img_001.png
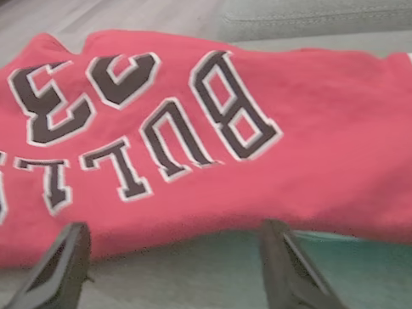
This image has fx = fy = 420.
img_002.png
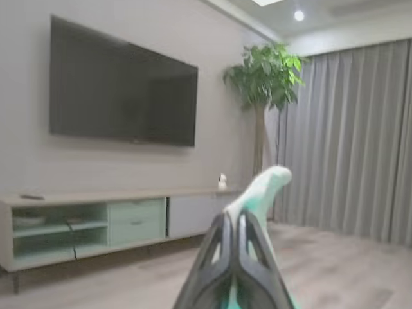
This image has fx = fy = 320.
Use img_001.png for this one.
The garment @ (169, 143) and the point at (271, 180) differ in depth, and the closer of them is the point at (271, 180).
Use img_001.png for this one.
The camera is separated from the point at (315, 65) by 8 inches.
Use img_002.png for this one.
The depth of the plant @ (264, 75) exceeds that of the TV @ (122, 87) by 31 inches.
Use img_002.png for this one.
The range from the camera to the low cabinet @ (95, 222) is 80 inches.
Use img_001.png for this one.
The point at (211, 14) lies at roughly 62 inches from the camera.
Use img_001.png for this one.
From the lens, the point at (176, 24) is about 61 inches away.
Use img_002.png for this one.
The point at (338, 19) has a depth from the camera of 139 inches.
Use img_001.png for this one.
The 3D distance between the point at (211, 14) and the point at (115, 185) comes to 59 inches.
